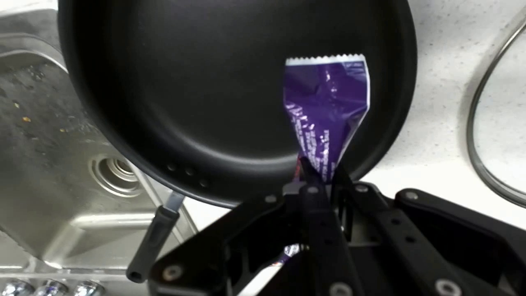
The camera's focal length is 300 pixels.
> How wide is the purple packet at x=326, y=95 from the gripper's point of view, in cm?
3.6 centimetres.
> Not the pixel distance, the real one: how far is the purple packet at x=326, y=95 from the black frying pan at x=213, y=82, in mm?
179 millimetres.
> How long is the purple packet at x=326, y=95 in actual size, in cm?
6.4 centimetres.
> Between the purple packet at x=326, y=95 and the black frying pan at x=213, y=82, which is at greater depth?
The black frying pan.
